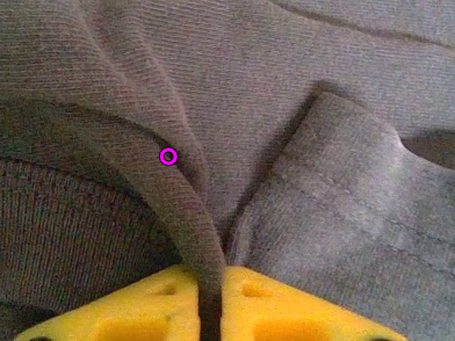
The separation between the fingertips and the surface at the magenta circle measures 1.1 inches.
